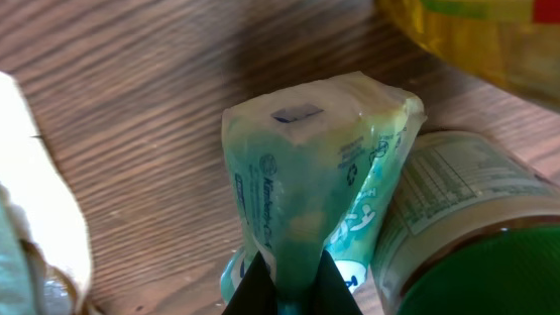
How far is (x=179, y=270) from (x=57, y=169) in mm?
75

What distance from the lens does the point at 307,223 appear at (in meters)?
0.07

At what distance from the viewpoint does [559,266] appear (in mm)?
68

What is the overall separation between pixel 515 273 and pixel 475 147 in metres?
0.06

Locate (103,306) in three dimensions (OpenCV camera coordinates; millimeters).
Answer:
(-99, 84, 186)

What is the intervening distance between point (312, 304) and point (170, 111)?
0.309 ft

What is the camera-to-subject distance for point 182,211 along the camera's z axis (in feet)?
0.50

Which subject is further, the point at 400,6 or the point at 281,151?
the point at 400,6

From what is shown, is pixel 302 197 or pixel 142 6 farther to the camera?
pixel 142 6

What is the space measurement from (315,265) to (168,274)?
0.12 m

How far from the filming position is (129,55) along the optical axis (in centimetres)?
12.2

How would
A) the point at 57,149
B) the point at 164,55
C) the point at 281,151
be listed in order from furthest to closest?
the point at 57,149 > the point at 164,55 > the point at 281,151

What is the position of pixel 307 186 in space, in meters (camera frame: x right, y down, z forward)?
(0.006, 0.006, 0.070)

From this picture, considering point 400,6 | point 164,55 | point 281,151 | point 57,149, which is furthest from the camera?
point 57,149

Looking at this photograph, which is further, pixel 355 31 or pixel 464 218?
pixel 355 31

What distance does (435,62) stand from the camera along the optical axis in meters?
0.12

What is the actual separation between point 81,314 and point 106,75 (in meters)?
0.13

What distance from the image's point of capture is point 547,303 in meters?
0.06

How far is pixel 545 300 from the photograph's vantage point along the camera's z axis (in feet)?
0.21

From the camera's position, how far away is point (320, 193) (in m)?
0.07

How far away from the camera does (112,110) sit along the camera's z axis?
13.2 cm

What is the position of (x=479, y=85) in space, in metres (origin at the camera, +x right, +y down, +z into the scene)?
(0.075, -0.027, 0.121)

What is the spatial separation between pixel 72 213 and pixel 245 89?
0.338ft
